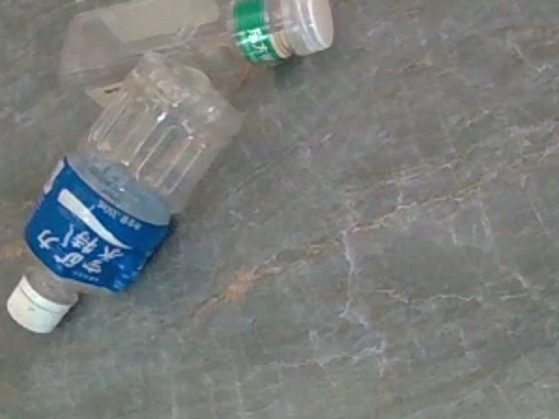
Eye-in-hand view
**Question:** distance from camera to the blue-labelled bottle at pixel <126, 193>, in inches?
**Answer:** 14.9 inches

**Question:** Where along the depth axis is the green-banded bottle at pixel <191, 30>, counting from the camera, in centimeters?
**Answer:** 41.1 centimeters

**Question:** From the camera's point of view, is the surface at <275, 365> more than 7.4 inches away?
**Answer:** Yes

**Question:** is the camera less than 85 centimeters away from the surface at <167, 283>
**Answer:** Yes

